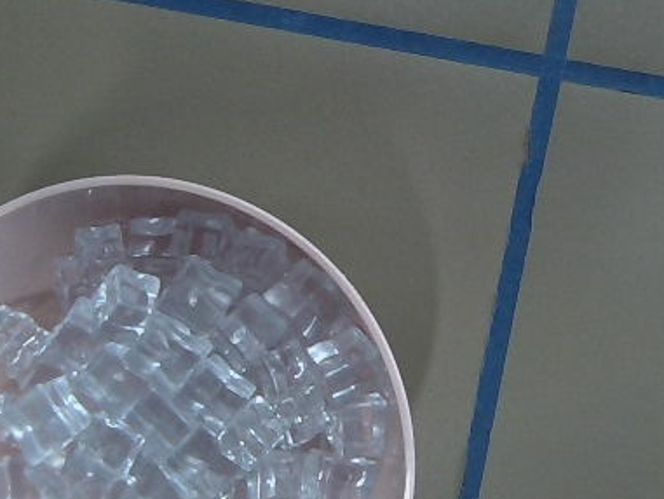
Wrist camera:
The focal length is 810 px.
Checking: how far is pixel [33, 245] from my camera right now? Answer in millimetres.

~333 mm

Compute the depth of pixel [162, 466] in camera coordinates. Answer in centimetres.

~33.8 cm

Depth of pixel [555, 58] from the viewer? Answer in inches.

~14.1 in

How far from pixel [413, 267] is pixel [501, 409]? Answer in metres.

~0.077 m

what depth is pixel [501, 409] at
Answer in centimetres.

~37.4 cm

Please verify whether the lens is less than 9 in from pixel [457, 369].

no

